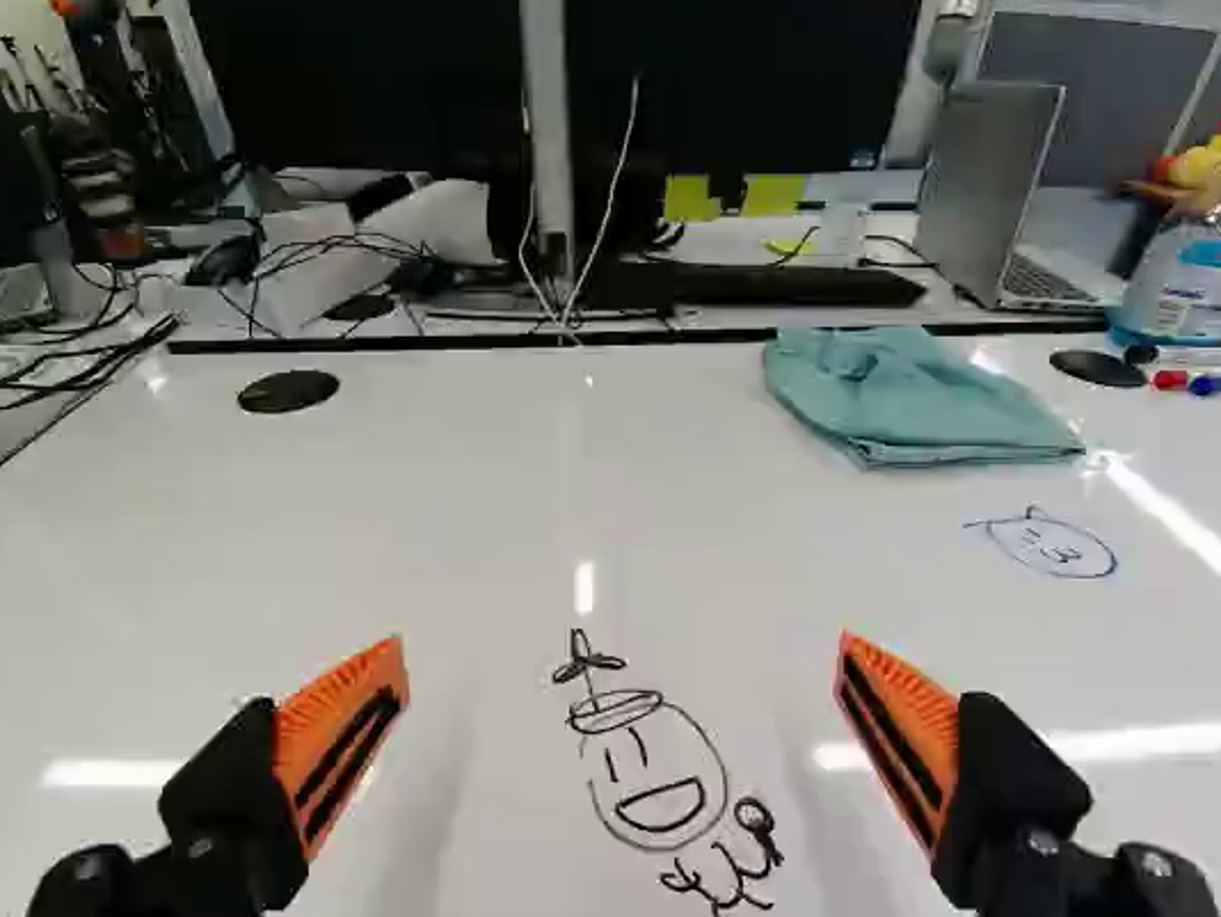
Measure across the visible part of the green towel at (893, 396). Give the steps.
Real span ≈ 22.2 cm
Edge pixels: (776, 396), (1032, 396)
Span in the image = 1032 − 776 = 256 px
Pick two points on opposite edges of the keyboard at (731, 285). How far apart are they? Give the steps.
Real span ≈ 42.8 cm
Edge pixels: (588, 285), (922, 285)
Span in the image = 922 − 588 = 334 px
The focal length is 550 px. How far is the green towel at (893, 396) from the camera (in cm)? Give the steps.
Distance from the camera = focal length × real span ÷ span in the image = 550 × 22.2 ÷ 256 = 47.7 cm
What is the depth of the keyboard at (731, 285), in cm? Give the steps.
Distance from the camera = focal length × real span ÷ span in the image = 550 × 42.8 ÷ 334 = 70.5 cm
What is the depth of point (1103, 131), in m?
1.883
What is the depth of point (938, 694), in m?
0.141
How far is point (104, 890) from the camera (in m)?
0.097
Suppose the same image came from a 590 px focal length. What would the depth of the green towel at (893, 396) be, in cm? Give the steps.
Distance from the camera = focal length × real span ÷ span in the image = 590 × 22.2 ÷ 256 = 51.2 cm
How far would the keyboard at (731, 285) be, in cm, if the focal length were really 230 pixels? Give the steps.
Distance from the camera = focal length × real span ÷ span in the image = 230 × 42.8 ÷ 334 = 29.5 cm
